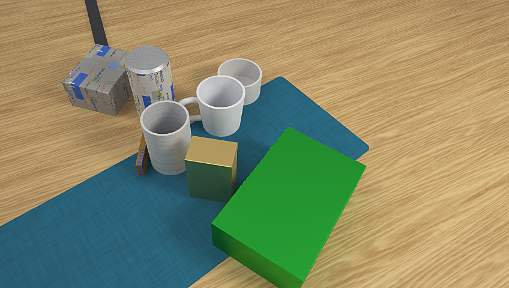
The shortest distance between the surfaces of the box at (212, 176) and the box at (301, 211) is 0.016 m.
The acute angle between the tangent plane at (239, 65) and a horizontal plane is 89°.
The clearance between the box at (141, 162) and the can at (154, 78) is 0.035 m.
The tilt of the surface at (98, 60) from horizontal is 0°.
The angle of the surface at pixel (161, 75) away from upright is 0°.
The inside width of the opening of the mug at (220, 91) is 0.070 m.
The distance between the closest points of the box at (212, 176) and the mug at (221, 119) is 0.075 m.
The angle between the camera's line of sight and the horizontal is 51°.
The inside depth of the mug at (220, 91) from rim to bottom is 0.070 m.
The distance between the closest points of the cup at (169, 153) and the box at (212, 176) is 0.018 m.
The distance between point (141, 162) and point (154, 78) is 0.127 m.
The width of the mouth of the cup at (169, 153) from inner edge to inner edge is 0.061 m.
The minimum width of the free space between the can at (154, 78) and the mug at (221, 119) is 0.017 m.
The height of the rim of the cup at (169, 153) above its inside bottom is 0.090 m.
